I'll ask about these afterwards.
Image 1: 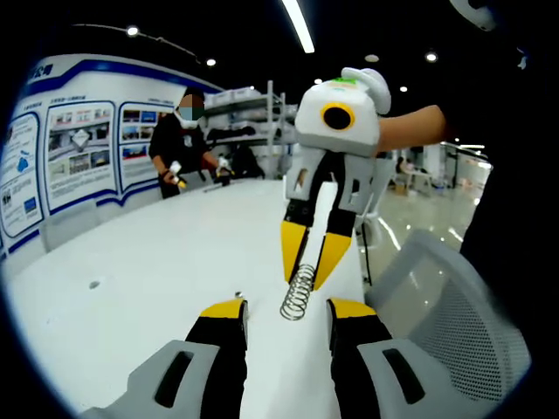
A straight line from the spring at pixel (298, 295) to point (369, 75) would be 20 cm long.
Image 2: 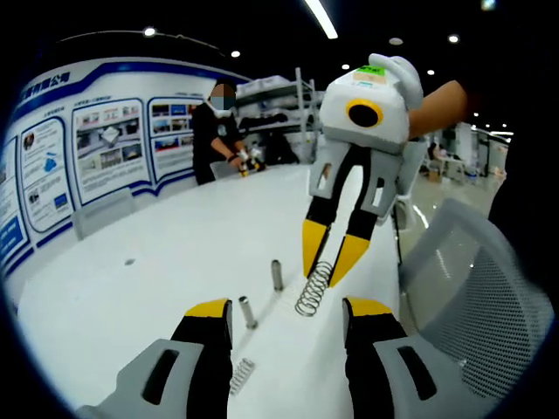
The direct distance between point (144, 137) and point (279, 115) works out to 174 cm.
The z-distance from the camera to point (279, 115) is 221 cm.
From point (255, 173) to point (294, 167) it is 34 cm.
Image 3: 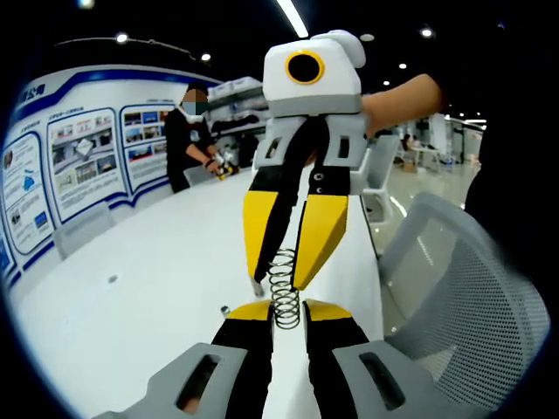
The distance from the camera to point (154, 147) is 189 cm.
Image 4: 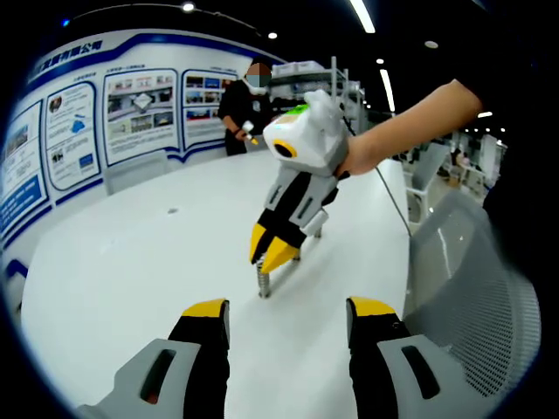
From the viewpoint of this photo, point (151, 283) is 24 cm away.
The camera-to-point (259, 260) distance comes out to 23 cm.
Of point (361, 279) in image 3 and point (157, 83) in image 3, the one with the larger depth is point (157, 83) in image 3.
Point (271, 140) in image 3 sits 13 cm from the camera.
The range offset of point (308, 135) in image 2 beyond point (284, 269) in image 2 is 225 cm.
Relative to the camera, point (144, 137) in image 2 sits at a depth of 159 cm.
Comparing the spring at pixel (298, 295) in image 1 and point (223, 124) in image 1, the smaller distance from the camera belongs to the spring at pixel (298, 295) in image 1.
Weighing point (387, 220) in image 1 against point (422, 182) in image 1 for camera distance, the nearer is point (387, 220) in image 1.
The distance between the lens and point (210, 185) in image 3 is 120 cm.
